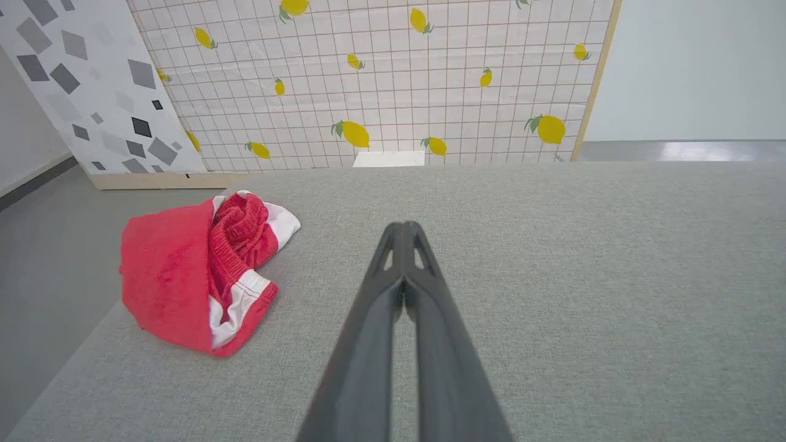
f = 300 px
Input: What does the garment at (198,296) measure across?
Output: 13.6 cm.
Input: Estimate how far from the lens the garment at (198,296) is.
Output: 22.5 cm.
